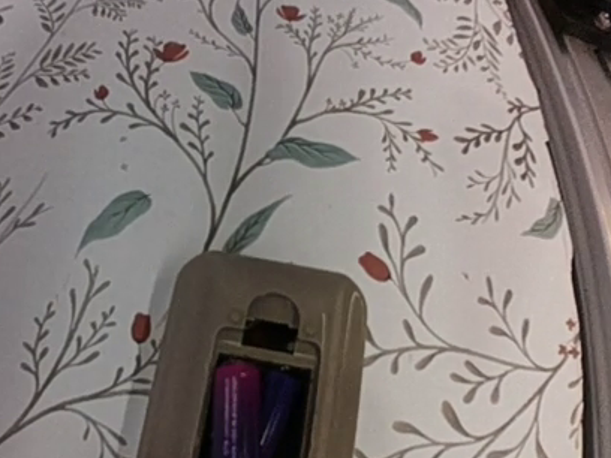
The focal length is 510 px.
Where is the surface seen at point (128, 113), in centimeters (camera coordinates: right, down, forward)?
(-5.9, -4.0, 16.2)

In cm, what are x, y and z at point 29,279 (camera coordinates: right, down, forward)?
(-7.7, 1.4, 12.7)

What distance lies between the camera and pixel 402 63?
0.203 m

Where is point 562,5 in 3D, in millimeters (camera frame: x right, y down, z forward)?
(148, -125, 248)

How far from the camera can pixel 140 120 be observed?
16.1 centimetres

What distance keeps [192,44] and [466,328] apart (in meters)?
0.141

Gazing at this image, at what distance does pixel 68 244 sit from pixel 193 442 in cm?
7.1

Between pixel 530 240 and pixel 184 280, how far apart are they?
123mm

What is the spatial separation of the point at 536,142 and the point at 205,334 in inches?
6.29

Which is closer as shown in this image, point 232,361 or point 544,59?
point 232,361

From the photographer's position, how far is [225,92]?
0.573 feet

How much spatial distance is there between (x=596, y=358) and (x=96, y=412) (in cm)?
16.0

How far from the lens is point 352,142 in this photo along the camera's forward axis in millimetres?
175

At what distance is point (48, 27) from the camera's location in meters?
0.175

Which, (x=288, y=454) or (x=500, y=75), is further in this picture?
(x=500, y=75)

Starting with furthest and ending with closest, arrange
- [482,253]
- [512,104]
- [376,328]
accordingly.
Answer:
[512,104] > [482,253] > [376,328]

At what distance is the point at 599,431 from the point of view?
14.3 centimetres

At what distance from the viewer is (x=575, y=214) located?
185 millimetres

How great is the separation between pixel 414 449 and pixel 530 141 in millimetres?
134

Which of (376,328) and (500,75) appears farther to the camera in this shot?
(500,75)

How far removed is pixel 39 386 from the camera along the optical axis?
0.114m

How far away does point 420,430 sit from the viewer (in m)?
0.132

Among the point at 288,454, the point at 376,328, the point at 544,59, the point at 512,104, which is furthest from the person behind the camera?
the point at 544,59
